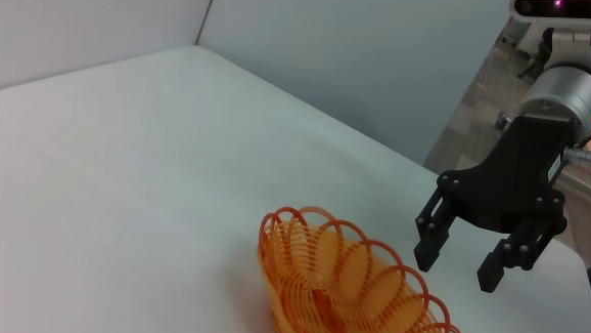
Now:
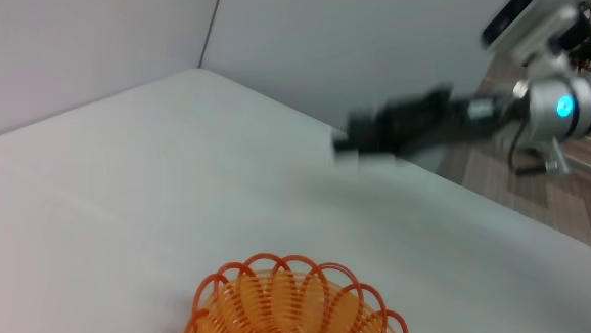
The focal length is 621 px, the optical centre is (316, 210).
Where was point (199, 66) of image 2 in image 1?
[196, 43]
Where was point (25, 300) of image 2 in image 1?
[11, 246]
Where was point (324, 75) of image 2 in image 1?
[319, 62]
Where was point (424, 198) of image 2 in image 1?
[409, 187]
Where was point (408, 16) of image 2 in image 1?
[405, 9]
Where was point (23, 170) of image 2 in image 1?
[15, 125]
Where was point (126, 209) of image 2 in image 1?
[115, 171]
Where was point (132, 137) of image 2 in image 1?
[125, 105]
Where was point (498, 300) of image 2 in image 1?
[474, 287]
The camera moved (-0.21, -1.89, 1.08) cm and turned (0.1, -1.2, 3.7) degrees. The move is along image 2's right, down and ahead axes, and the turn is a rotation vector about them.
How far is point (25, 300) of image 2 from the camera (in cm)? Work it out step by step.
In image 1: (11, 246)
Lens distortion: small
With the camera's turn undone = (11, 246) rotated by (-0.1, 1.2, -3.7) degrees = (30, 266)
Parallax in y = 266 − 300 = -34 px
Pixels from centre = 266 − 210 = 56 px
Depth = (focal length × move down − pixels from centre × move ahead) / parallax = (621 × (-1.89) − 56 × 1.08) / (-34) = (-1173.69 − 60.48) / (-34) = -1234.17 / (-34) = 36.3 cm
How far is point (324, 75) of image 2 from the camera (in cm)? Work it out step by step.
In image 1: (319, 62)
Lens distortion: small
With the camera's turn undone = (319, 62) rotated by (-0.1, 1.2, -3.7) degrees = (322, 63)
Parallax in y = 63 − 75 = -12 px
Pixels from centre = 63 − 210 = -147 px
Depth = (focal length × move down − pixels from centre × move ahead) / parallax = (621 × (-1.89) − (-147) × 1.08) / (-12) = (-1173.69 − (-158.76)) / (-12) = -1014.93 / (-12) = 84.6 cm
